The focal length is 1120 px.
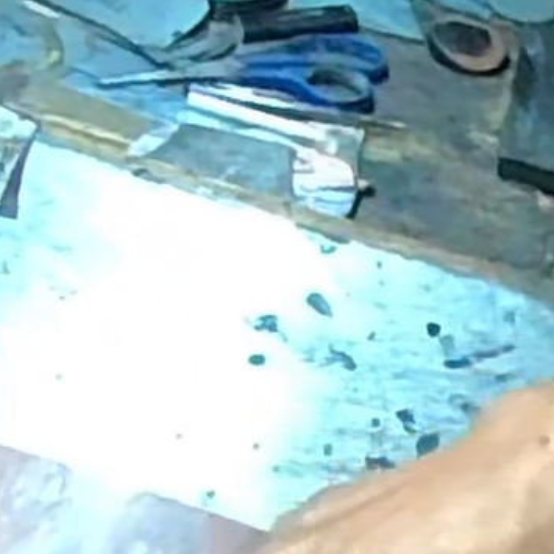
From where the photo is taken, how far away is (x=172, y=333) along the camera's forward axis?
0.513 meters

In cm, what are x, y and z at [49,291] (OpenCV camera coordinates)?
(-10.7, 0.7, 52.1)

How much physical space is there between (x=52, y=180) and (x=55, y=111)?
0.310 feet

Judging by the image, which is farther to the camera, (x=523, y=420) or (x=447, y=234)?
(x=447, y=234)

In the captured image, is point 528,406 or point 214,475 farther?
point 214,475

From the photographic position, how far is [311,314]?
1.712 feet

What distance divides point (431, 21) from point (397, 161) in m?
0.153

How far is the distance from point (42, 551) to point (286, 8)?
16.53 inches

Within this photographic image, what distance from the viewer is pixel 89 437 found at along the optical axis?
0.468 m

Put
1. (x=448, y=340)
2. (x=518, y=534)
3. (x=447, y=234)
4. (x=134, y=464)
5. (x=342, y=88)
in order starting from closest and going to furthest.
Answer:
1. (x=518, y=534)
2. (x=134, y=464)
3. (x=448, y=340)
4. (x=447, y=234)
5. (x=342, y=88)

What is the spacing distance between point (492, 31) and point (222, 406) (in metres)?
0.382

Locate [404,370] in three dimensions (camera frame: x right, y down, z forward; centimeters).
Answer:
(5.6, 4.1, 50.3)

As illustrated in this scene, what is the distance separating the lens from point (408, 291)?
535 millimetres

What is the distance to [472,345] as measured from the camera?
0.514 metres

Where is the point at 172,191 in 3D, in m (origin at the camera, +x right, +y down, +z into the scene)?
(-0.055, -0.045, 0.580)

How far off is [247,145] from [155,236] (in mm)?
108

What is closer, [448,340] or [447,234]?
[448,340]

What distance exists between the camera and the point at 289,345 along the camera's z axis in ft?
1.676

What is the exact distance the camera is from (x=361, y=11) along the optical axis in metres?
0.747

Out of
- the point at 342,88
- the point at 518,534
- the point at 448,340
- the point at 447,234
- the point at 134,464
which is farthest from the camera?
the point at 342,88

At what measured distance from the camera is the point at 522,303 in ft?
1.738

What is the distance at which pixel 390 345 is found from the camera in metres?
0.513

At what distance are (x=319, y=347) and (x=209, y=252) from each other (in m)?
0.077
